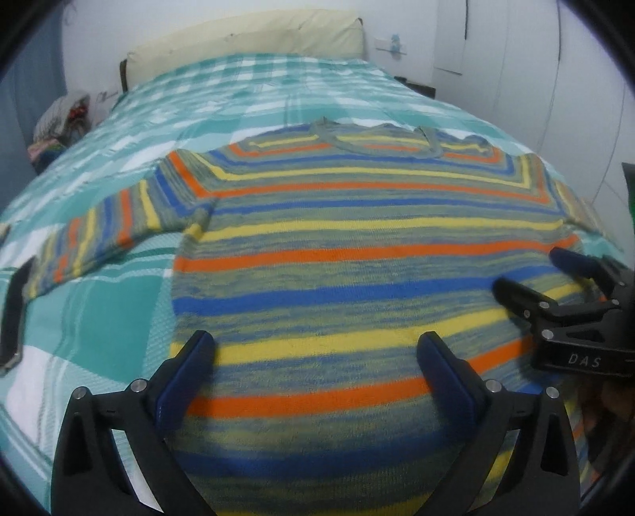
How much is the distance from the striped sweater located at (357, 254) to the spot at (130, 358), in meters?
Best guess: 0.144 m.
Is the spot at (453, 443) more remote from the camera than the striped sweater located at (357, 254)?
no
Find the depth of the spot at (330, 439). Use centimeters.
7.6 cm from the camera.
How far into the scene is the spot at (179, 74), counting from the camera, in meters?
Roughly 0.956 m.
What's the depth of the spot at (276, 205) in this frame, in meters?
0.176 m.
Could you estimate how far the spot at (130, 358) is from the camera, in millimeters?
It's about 97 mm away.
